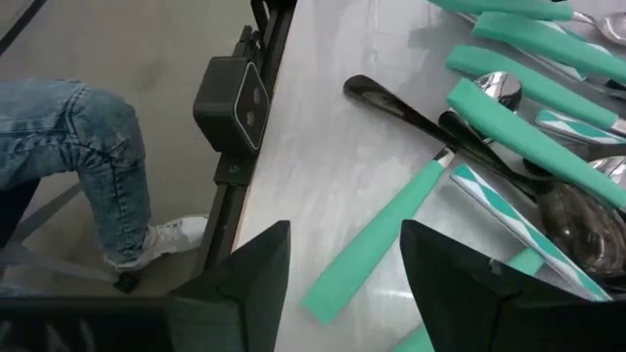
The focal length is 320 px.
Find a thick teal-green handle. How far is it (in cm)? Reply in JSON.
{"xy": [339, 282], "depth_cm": 16.2}
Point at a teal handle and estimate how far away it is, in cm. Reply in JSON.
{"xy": [472, 60], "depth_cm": 22.2}
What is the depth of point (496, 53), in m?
0.219
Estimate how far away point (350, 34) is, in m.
0.254
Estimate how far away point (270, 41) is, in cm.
26.6
